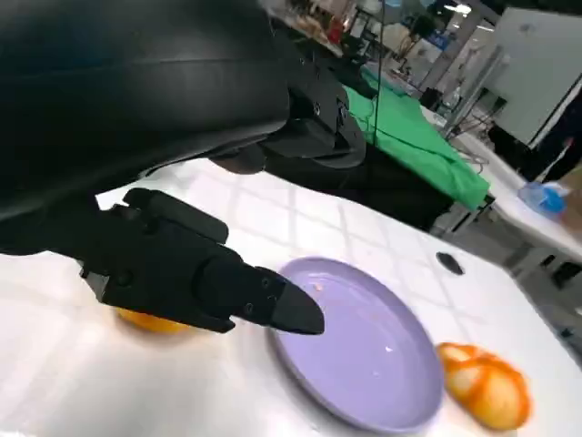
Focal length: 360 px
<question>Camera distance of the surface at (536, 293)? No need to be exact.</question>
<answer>About 258 cm from the camera.</answer>
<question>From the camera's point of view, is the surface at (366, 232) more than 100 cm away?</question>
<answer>No.</answer>
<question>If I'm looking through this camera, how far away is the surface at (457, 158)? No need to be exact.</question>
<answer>I'd estimate 91 cm.</answer>
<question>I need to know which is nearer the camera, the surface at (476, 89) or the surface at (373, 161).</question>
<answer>I'd say the surface at (373, 161).</answer>
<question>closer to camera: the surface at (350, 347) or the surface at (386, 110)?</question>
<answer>It's the surface at (350, 347).</answer>
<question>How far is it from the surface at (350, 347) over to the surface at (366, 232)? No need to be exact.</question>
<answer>My estimate is 26 cm.</answer>
